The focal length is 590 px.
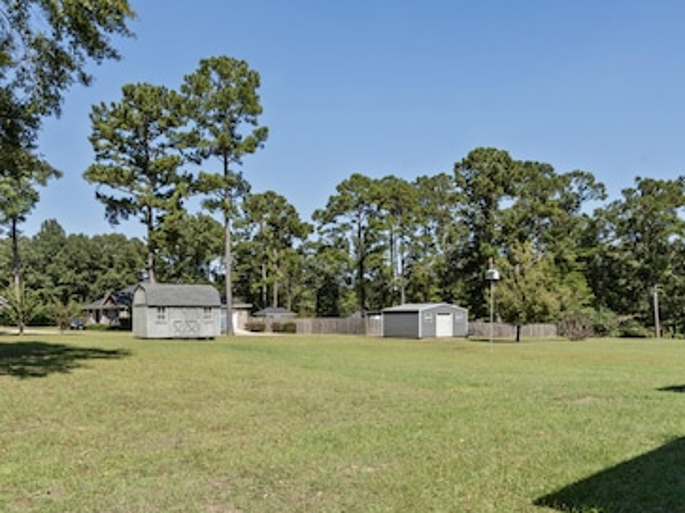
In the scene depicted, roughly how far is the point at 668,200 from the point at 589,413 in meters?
47.4

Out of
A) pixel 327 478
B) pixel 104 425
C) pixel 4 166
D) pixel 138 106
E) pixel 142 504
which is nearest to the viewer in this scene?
pixel 142 504

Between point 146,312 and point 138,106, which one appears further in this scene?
point 138,106

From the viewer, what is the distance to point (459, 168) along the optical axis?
5214 cm

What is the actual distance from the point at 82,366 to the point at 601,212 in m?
49.0

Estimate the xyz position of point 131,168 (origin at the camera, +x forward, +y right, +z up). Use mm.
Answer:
(35201, -12711, 5185)

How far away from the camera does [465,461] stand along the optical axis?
583 centimetres

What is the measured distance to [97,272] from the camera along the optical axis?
212ft

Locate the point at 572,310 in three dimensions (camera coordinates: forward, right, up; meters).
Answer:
(44.57, 16.64, -4.07)

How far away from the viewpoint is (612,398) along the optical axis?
33.7 feet

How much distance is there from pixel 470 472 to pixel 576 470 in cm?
99

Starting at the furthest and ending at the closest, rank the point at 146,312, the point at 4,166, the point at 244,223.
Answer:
the point at 244,223, the point at 146,312, the point at 4,166

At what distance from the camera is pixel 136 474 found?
17.0 ft

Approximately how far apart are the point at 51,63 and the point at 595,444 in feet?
39.3

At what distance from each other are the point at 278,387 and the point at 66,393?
388 cm

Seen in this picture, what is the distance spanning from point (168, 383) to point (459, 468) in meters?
7.54

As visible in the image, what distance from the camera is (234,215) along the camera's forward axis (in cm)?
3713

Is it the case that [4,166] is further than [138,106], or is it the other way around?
[138,106]

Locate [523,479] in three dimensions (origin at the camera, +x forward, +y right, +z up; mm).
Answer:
(5183, 1575, -1968)

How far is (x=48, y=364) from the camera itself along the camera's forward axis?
13840 millimetres

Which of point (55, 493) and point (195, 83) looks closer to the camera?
point (55, 493)

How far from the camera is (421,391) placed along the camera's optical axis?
1120cm

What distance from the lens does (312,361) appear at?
18.1m
